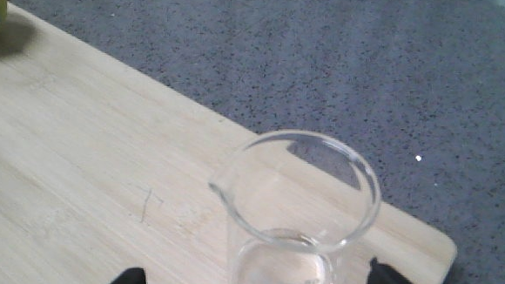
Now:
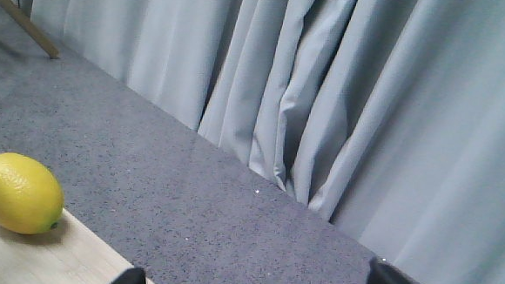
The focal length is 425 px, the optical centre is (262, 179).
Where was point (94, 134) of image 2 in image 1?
out of view
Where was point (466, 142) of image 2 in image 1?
out of view
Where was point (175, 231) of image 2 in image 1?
[202, 27]
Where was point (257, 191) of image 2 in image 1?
out of view
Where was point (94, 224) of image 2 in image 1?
[84, 33]
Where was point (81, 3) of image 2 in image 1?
out of view
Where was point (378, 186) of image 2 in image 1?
out of view
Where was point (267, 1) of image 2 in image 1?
out of view
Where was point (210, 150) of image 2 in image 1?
out of view
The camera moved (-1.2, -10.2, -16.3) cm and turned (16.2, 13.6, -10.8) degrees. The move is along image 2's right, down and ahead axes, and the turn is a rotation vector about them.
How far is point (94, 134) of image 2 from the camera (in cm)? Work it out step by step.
Same point in image 1: out of view, so can't triangulate
Estimated depth ~ 64.1 cm
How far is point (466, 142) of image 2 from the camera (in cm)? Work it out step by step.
Same point in image 1: out of view, so can't triangulate
Estimated depth ~ 55.2 cm
